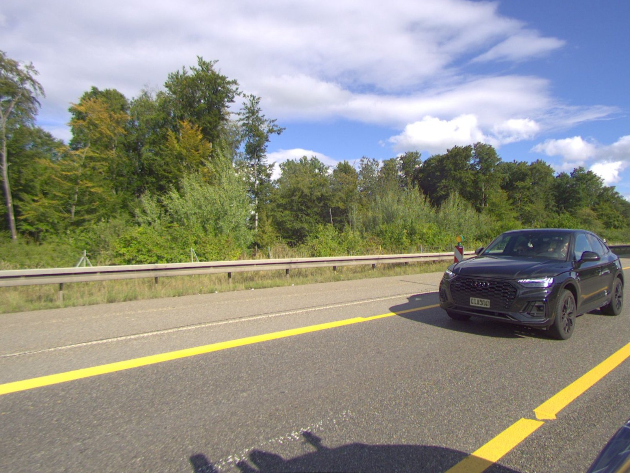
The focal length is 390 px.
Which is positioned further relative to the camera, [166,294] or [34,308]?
[166,294]

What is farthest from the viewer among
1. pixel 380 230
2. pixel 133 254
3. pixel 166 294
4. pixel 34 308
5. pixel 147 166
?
pixel 147 166

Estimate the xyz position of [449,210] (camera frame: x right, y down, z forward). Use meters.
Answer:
(14.95, -2.79, 43.12)

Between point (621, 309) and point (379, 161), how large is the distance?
215 feet

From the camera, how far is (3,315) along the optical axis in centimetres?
696

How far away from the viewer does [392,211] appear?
39567mm

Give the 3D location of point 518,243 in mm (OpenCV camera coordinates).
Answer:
(4254, 147, 8095)

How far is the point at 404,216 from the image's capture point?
3757cm

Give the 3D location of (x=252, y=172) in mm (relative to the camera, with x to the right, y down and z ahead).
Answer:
(-10210, -10123, 64620)

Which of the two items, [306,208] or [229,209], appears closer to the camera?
[229,209]

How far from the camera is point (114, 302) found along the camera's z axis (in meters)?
8.31

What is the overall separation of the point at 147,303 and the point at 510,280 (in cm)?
689

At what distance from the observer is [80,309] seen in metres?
7.61

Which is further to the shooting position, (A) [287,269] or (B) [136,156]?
(B) [136,156]

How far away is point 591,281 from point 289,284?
7.43 metres

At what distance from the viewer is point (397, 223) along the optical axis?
3643 cm

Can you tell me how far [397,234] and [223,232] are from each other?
16.3m

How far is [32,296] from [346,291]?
7220 millimetres

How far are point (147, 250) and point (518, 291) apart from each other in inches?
624

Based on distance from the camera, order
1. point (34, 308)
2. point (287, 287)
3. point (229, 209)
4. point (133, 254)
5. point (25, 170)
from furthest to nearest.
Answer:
point (25, 170)
point (229, 209)
point (133, 254)
point (287, 287)
point (34, 308)

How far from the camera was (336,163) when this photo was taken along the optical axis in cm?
6848

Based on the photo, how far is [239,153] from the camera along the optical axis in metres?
79.0

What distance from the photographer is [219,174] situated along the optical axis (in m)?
30.4
